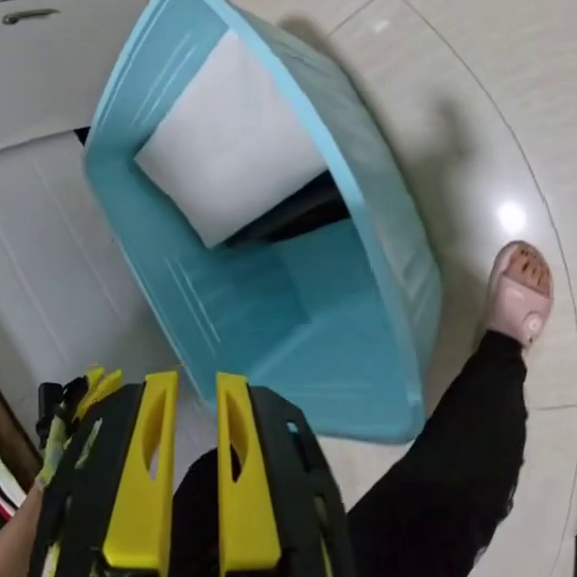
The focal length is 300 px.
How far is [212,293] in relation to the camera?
54.0cm

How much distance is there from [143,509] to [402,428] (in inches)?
10.84

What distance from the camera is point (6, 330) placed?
373mm

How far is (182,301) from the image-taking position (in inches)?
19.48

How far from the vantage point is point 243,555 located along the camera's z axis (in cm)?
4.7

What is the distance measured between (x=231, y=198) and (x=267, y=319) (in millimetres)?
256

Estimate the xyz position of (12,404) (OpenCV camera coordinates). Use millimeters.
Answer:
(-461, 171, 338)

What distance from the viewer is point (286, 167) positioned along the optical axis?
0.392 m

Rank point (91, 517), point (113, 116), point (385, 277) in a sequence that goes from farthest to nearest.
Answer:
point (113, 116), point (385, 277), point (91, 517)

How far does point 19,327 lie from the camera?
0.392 metres

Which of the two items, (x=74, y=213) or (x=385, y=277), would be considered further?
(x=74, y=213)

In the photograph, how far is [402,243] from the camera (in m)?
0.303

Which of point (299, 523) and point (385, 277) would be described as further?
point (385, 277)

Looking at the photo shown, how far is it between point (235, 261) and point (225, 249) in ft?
0.097

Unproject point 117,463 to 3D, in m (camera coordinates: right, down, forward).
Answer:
(-0.043, 0.044, 0.060)

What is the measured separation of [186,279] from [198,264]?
41 millimetres

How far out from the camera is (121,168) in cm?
46.8

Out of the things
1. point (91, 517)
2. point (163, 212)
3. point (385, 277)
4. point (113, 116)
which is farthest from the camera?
point (163, 212)

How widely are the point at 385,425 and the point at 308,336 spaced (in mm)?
349

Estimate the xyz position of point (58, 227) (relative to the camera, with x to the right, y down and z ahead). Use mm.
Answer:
(-447, -154, 503)

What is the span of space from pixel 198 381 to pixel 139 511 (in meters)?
0.456

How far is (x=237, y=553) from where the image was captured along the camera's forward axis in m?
0.047

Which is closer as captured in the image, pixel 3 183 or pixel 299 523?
pixel 299 523
